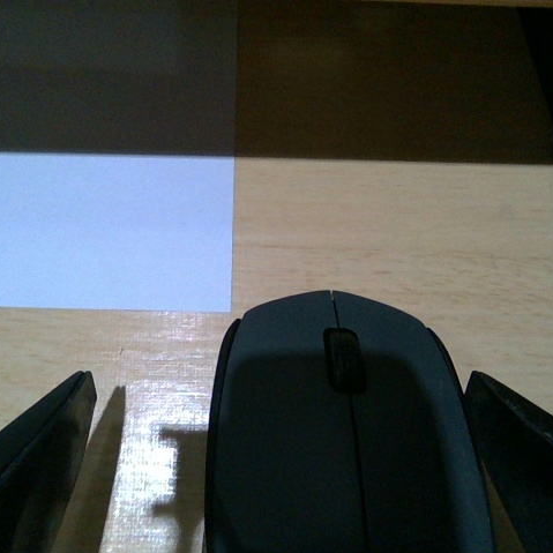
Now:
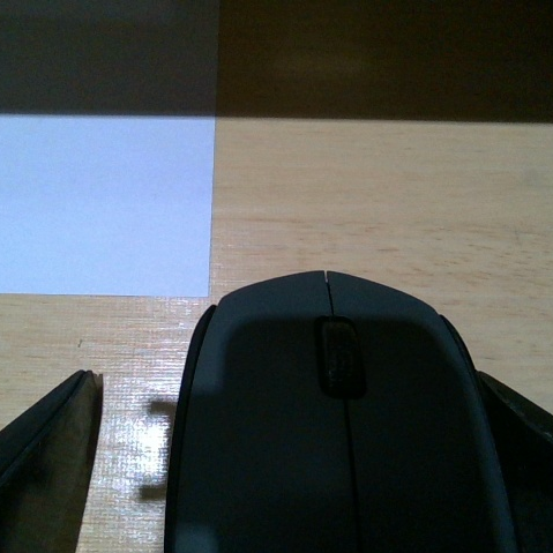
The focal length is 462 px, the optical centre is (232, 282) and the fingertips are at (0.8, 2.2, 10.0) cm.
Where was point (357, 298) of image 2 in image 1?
[358, 314]
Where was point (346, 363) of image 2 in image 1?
[350, 365]
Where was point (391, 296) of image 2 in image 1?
[387, 312]
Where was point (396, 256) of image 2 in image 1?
[390, 278]
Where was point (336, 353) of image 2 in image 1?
[342, 357]
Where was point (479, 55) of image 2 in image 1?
[460, 107]
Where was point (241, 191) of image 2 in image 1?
[258, 221]
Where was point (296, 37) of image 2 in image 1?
[302, 88]
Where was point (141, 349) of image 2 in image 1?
[174, 356]
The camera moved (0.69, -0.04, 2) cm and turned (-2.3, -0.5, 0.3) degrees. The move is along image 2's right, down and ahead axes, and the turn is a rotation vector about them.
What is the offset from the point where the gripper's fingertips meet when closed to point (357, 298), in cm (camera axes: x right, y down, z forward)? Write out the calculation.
Same point in image 1: (358, 314)
Lens distortion: small
With the camera's turn undone = (358, 314) rotated by (2.3, 0.5, -0.3) degrees = (362, 295)
Shift in x = 362 - 357 = 5 px, too small to triangulate
Depth: about 9.8 cm
Right of the camera = (x - centre x) * depth / focal length = (357 - 232) * 9.8 / 462 = 2.7 cm
Down from the camera = (y - centre y) * depth / focal length = (298 - 282) * 9.8 / 462 = 0.3 cm
From the fingertips = (right, down, depth) - fingertips = (2.7, 0.3, 9.8) - (0.8, 2.2, 10.0) = (1.9, -1.9, -0.2) cm
Between the fingers? no
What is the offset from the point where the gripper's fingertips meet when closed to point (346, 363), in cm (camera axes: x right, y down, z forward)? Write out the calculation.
Same point in image 1: (350, 365)
Lens distortion: small
With the camera's turn undone = (350, 365) rotated by (2.3, 0.5, -0.3) degrees = (354, 346)
Shift in y = 346 - 363 = -17 px
Pixels from centre = 346 - 282 = 64 px
Depth = (focal length * move down - pixels from centre * move ahead) / shift = (462 * (-0.04) - 64 * 2) / (-17) = (-18.48 - 128) / (-17) = -146.48 / (-17) = 8.6 cm
Right of the camera = (x - centre x) * depth / focal length = (346 - 232) * 8.6 / 462 = 2.1 cm
Down from the camera = (y - centre y) * depth / focal length = (363 - 282) * 8.6 / 462 = 1.5 cm
From the fingertips = (right, down, depth) - fingertips = (2.1, 1.5, 8.6) - (0.8, 2.2, 10.0) = (1.3, -0.7, -1.4) cm
Between the fingers? maybe
